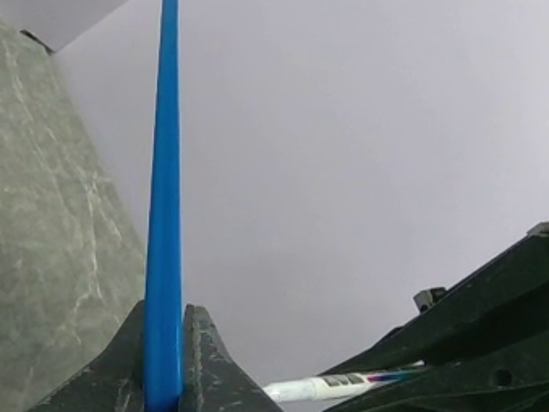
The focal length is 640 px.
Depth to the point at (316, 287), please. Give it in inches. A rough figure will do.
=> ~32 inches
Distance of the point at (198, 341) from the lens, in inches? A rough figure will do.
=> ~4 inches
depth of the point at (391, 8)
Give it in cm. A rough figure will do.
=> ~82 centimeters
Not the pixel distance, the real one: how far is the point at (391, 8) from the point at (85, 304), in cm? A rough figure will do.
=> ~53 centimeters
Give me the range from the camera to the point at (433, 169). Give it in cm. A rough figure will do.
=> ~79 centimeters
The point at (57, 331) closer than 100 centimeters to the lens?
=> yes
